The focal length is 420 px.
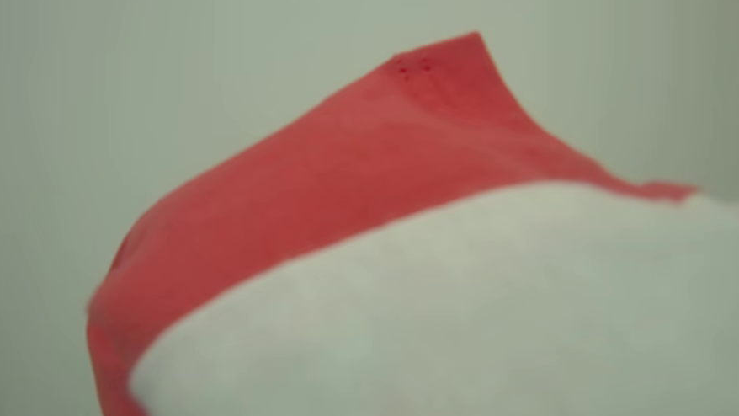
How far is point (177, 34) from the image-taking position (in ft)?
2.14

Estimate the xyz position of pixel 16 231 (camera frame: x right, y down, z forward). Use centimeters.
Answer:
(-59.2, 3.2, 64.4)

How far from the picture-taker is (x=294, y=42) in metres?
0.68

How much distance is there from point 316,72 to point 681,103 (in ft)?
2.00

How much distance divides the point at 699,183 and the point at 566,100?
11.61 inches

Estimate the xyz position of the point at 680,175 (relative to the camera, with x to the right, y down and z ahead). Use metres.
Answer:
(0.539, -0.052, 0.799)

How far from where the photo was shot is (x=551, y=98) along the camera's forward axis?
0.75 metres

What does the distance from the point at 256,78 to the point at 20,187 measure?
0.43 metres

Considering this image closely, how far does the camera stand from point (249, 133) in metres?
0.69

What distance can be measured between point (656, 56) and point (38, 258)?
1081 mm

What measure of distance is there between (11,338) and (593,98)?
42.84 inches

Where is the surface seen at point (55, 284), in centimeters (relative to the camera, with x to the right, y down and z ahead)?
(-54.6, 12.7, 66.3)

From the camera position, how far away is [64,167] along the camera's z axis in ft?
2.12

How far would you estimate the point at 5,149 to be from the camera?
2.068 feet

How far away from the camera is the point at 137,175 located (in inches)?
26.25

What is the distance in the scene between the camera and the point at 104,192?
0.66 metres

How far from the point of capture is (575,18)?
0.74m

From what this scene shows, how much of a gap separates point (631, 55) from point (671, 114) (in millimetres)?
125
